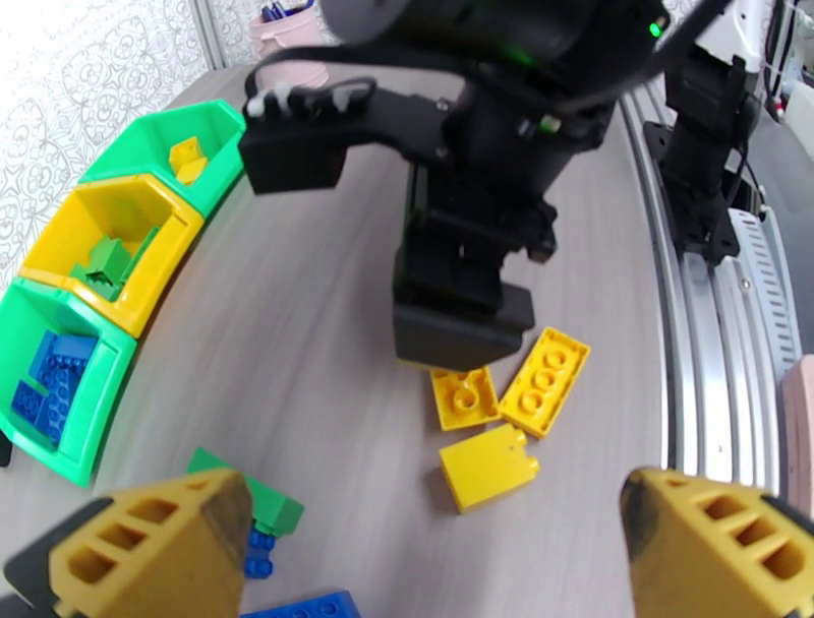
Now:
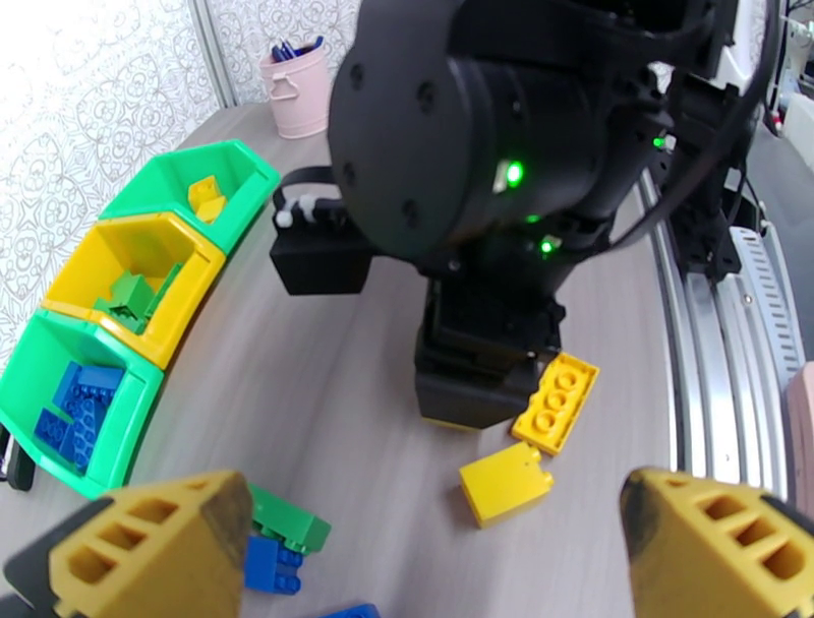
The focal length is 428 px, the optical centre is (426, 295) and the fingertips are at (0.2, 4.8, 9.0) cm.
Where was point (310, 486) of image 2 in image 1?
[283, 464]
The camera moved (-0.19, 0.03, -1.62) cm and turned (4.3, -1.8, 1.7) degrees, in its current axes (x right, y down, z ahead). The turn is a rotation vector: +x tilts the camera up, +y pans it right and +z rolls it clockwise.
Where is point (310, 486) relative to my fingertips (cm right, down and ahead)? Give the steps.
Match in image 1: (283, 464)
Lens distortion: too large to triangulate
Estimated depth ≈ 23.7 cm
Right of the camera ≈ -7.3 cm
Down from the camera ≈ 11.9 cm
From the fingertips = (right, down, depth) - fingertips = (-7.3, 11.9, 23.7) - (0.2, 4.8, 9.0) = (-7.5, 7.1, 14.7) cm
If I closed now, would that point be between the fingertips? no
